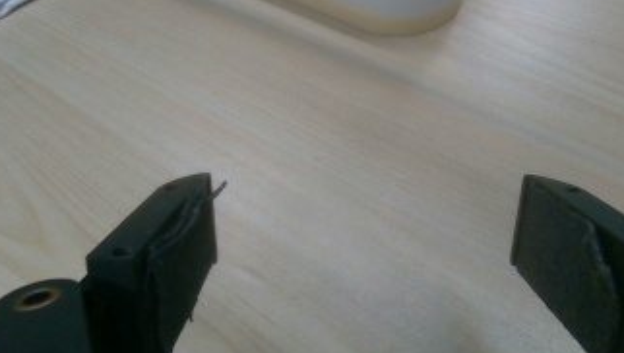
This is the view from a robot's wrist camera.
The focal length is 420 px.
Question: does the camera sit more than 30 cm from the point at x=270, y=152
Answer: no

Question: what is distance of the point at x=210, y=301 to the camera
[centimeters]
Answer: The depth is 13.6 cm.

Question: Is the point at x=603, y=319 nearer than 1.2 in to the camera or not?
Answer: no

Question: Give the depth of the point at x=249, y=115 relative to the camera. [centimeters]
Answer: 17.4 cm or so.

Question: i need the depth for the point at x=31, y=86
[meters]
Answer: The camera is 0.199 m from the point at x=31, y=86.

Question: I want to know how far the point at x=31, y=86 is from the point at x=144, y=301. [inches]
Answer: That's roughly 7.1 in.

